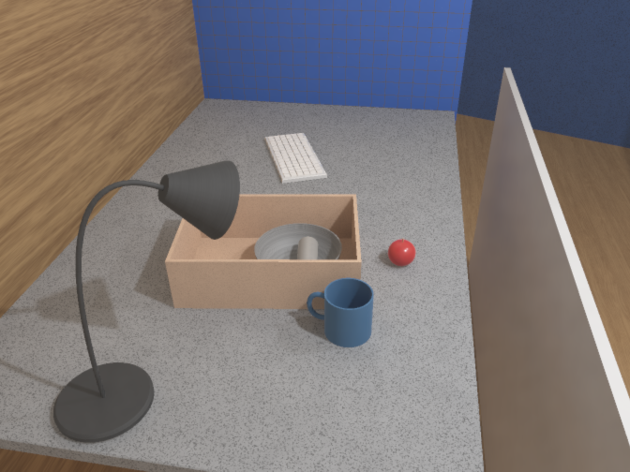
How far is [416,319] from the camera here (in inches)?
43.94

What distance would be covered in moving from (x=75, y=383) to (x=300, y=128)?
1179mm

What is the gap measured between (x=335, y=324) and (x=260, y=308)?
0.622 feet

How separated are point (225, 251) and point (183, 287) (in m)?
0.209

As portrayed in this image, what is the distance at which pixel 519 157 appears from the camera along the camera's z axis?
1522mm

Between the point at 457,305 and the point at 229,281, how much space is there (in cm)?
46.6

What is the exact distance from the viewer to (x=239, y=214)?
1.321m

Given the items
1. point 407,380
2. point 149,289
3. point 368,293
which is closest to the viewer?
point 407,380

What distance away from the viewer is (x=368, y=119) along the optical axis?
1.962m

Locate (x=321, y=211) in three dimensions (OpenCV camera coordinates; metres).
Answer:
(0.014, -0.058, 1.310)

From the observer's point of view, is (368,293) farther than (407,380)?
Yes

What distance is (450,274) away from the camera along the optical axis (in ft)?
4.047

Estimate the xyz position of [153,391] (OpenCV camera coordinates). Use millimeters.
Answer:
(-276, 267, 958)

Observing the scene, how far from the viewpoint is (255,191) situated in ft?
5.088

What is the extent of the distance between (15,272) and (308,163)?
2.716ft

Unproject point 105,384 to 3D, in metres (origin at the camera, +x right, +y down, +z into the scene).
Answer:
(-0.361, 0.256, 0.966)

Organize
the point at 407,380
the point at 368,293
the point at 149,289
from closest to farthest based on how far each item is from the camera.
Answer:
1. the point at 407,380
2. the point at 368,293
3. the point at 149,289

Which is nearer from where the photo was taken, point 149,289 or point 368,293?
point 368,293

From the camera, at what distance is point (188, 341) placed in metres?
1.074

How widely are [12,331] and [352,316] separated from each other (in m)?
0.670

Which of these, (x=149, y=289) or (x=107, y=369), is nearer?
(x=107, y=369)

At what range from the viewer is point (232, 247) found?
4.345 ft

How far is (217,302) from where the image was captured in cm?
114.2
